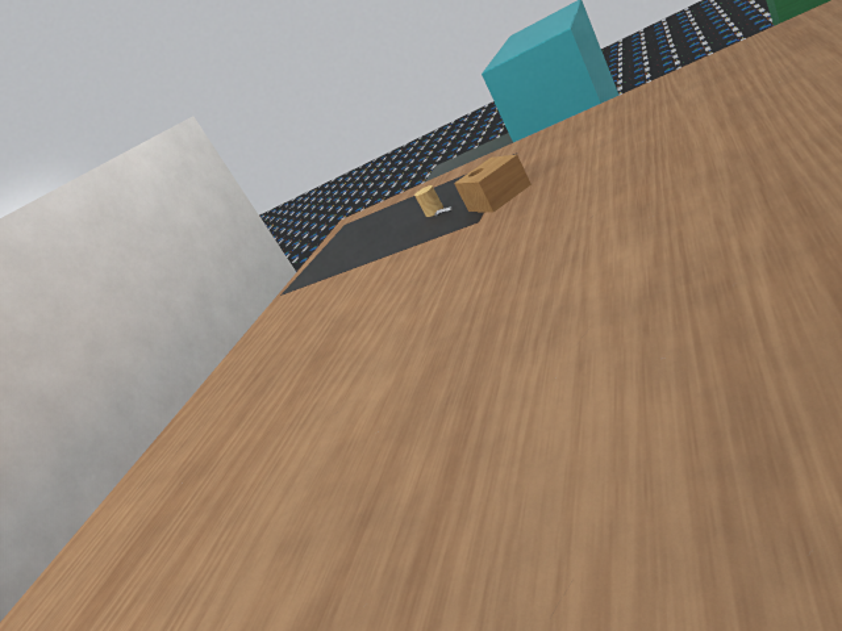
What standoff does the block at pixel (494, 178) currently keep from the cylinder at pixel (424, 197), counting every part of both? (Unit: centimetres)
9.6
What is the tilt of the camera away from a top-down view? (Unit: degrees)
68
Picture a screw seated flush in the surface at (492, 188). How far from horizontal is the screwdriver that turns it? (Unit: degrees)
0
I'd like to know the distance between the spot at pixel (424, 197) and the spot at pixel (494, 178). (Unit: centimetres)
18.0
